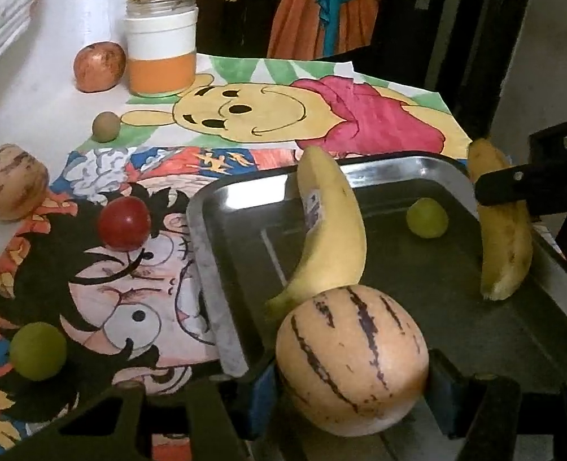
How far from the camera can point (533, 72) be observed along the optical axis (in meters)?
1.195

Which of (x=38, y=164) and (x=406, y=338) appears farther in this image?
(x=38, y=164)

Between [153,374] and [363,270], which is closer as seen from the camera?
[153,374]

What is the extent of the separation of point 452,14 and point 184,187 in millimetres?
2325

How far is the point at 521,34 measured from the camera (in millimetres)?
1274

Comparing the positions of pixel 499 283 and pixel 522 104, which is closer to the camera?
pixel 499 283

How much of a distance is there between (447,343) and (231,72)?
1.416 feet

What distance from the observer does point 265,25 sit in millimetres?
769

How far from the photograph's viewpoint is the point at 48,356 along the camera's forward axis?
0.512 ft

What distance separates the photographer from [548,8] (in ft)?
3.539

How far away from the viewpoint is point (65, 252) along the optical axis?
0.759ft

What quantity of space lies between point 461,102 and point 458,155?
7.038ft

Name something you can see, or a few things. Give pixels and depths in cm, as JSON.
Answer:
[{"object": "striped pepino melon", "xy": [351, 359], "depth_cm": 11.2}, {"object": "green grape", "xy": [427, 218], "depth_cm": 24.7}, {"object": "metal tray", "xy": [213, 262], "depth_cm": 21.9}, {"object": "Pooh drawing", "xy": [292, 115], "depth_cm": 41.8}, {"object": "reddish fruit", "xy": [100, 67], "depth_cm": 43.7}, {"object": "small brown ball", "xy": [107, 127], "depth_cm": 34.2}]

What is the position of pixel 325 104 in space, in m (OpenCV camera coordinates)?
(0.043, -0.138, 0.445)

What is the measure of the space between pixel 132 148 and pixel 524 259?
11.57 inches

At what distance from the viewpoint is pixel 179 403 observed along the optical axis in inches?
3.74

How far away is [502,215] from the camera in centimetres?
20.9

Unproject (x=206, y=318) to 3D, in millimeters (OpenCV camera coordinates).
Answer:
(-39, 43, 204)
